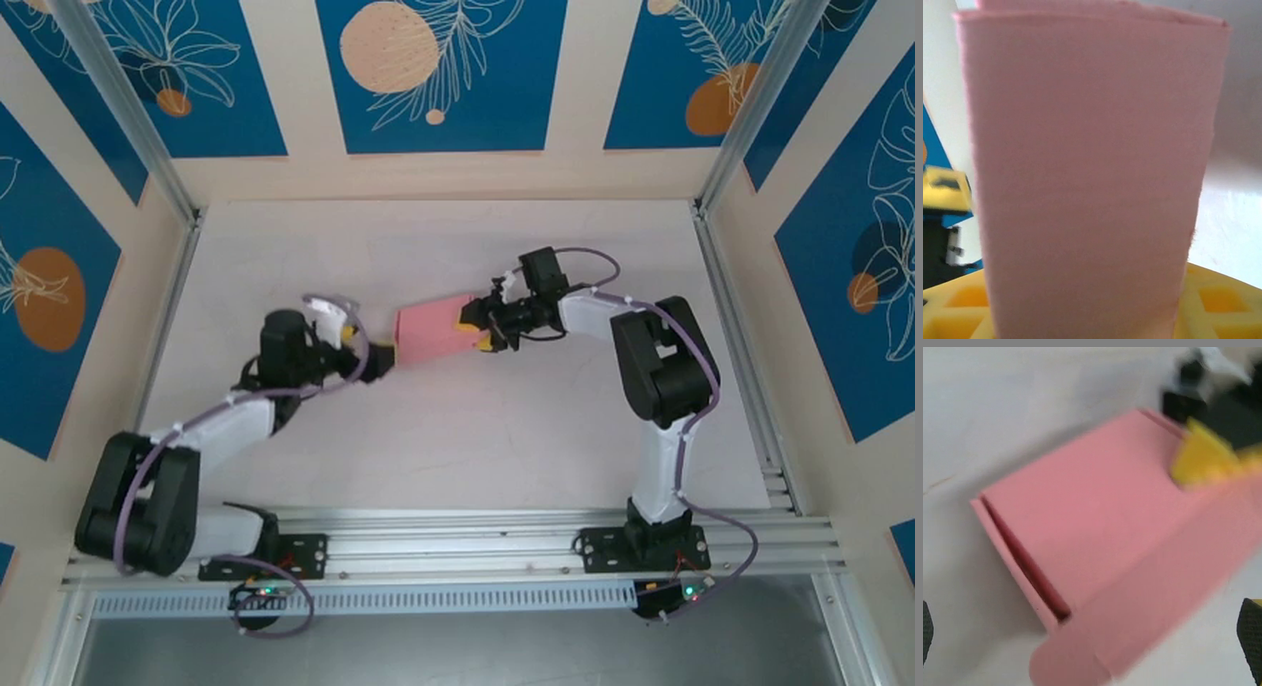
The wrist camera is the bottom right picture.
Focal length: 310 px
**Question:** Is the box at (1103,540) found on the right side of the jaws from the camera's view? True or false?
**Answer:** true

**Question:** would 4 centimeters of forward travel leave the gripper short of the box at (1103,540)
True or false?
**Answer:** true

